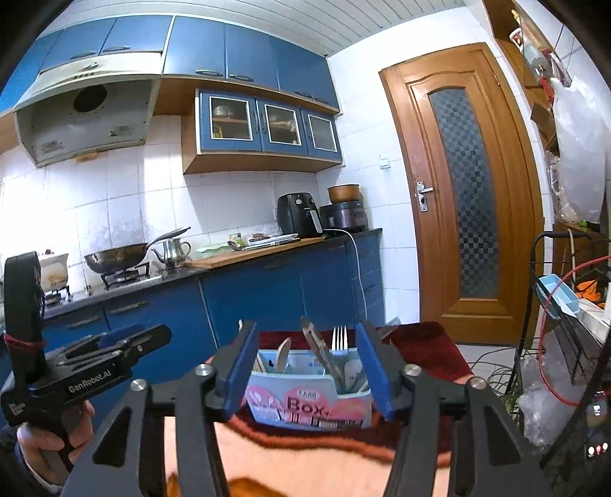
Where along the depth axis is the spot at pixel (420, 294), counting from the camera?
1396 mm

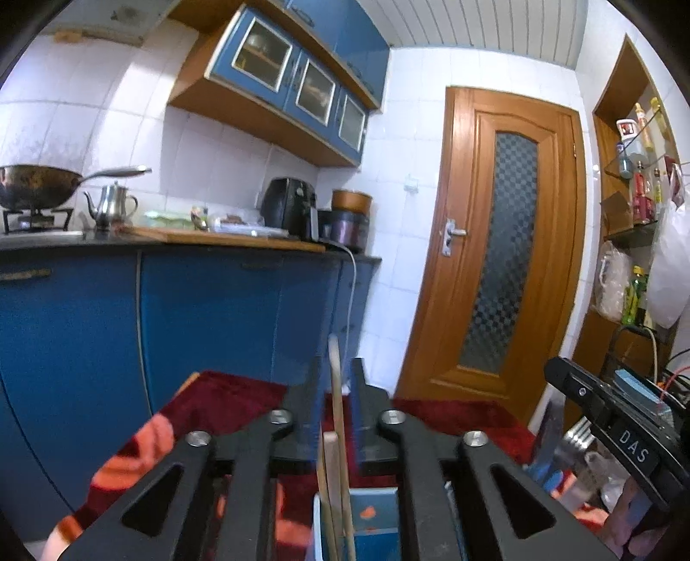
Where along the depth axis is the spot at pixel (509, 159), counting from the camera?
1037 mm

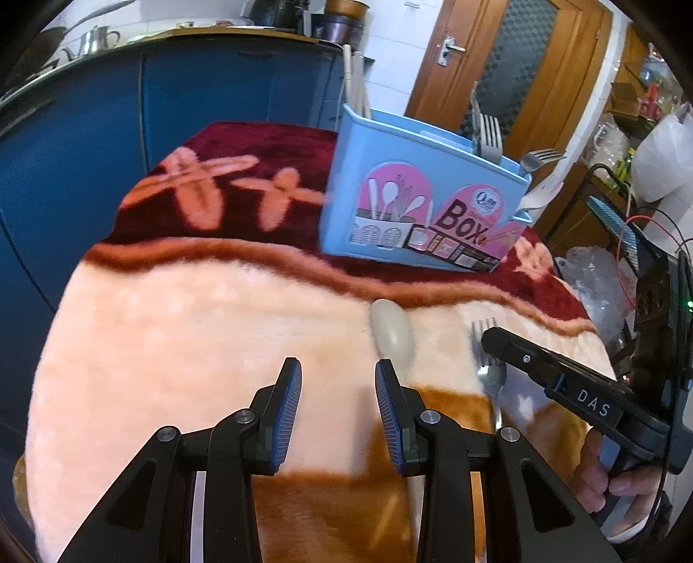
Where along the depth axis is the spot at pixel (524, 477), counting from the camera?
49 mm

